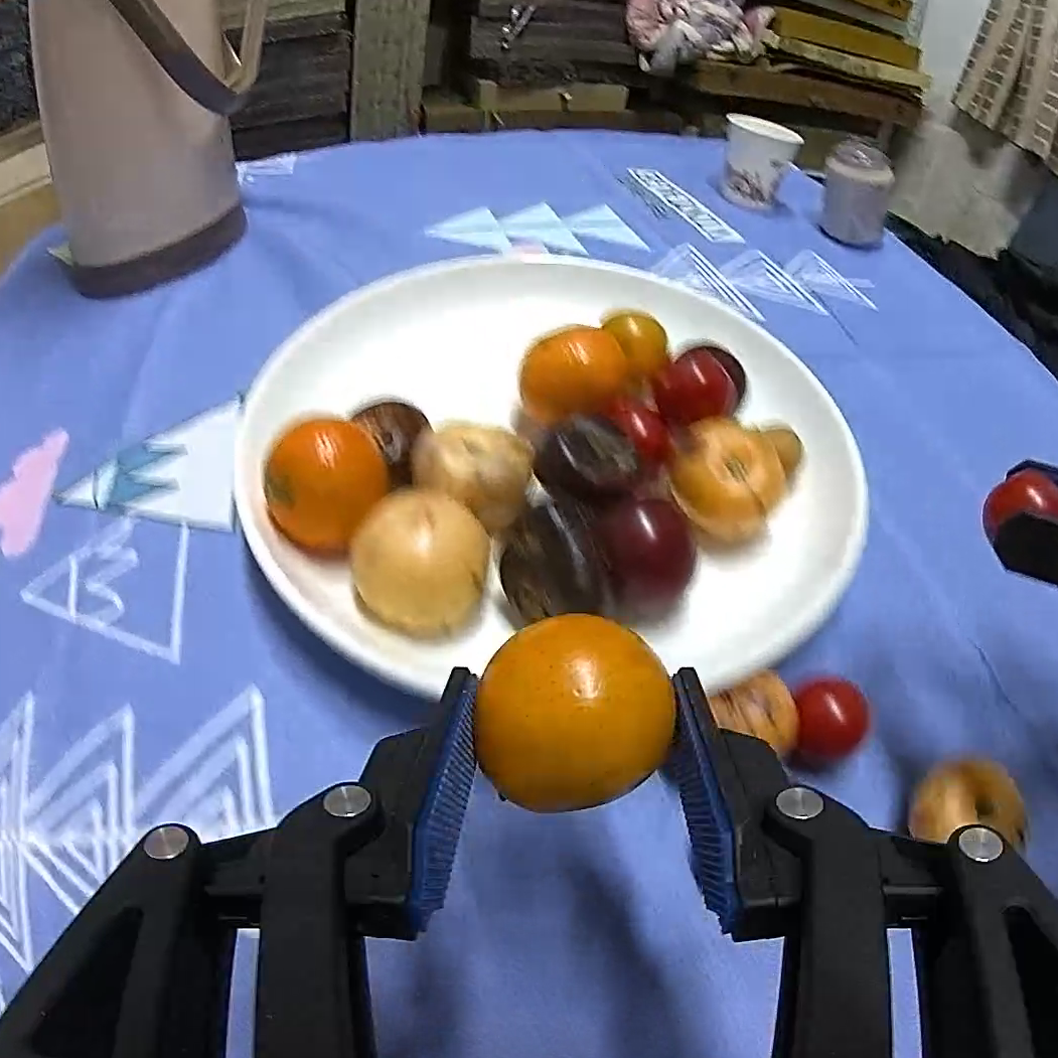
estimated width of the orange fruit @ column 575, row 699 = 4 centimetres.
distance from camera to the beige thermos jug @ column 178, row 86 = 26 centimetres.
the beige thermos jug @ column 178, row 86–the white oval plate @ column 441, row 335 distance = 27 centimetres.
